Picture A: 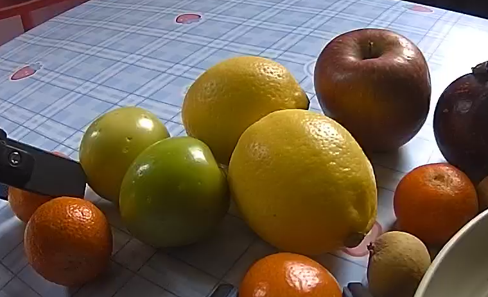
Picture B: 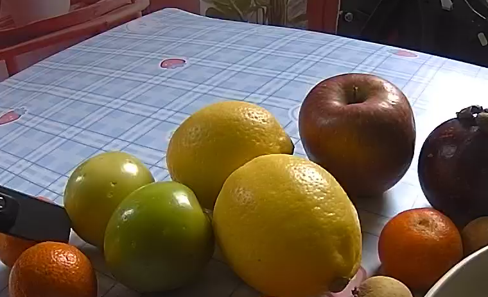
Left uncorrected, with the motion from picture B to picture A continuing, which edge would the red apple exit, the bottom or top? Top.
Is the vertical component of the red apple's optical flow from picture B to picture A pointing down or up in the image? Up.
